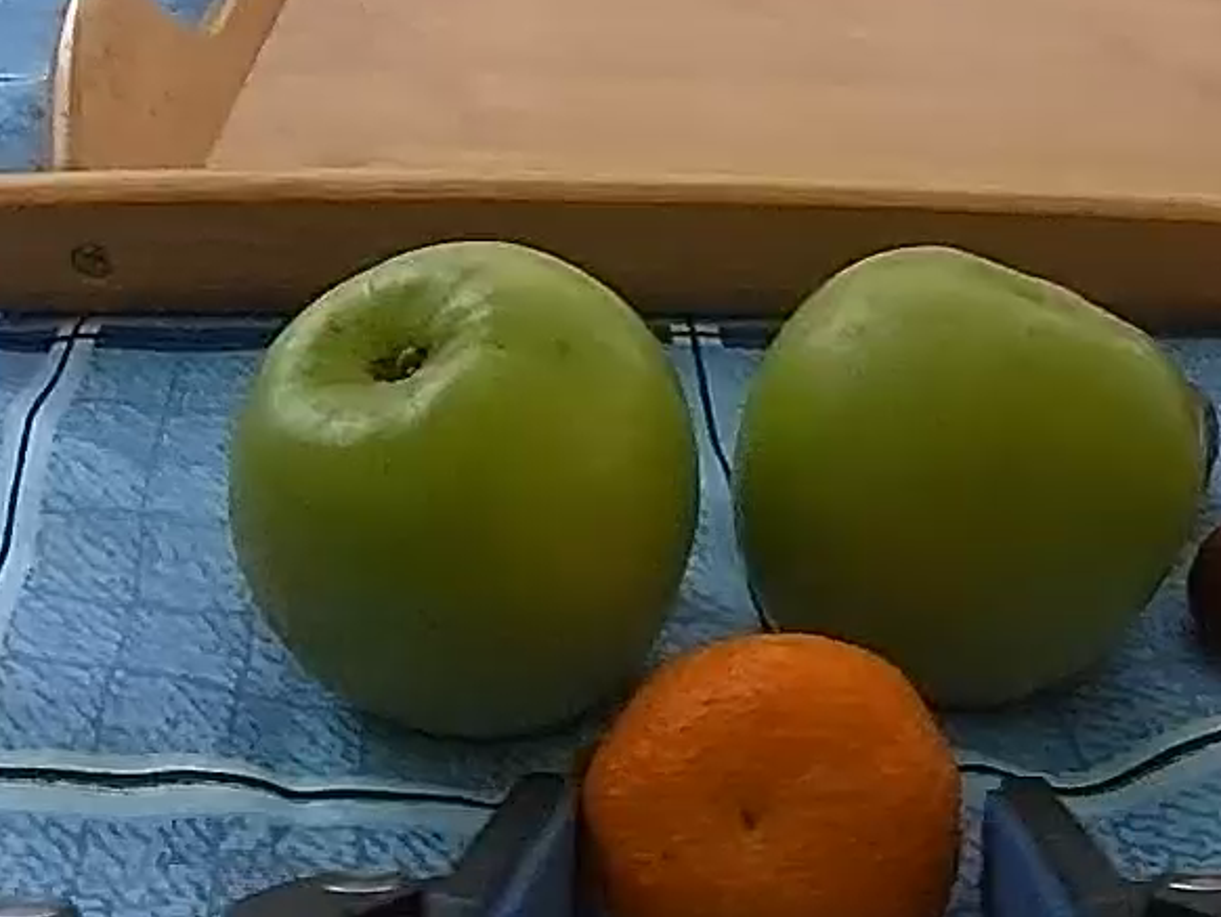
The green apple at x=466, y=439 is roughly five centimetres across.
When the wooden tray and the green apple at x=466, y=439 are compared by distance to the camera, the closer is the green apple.
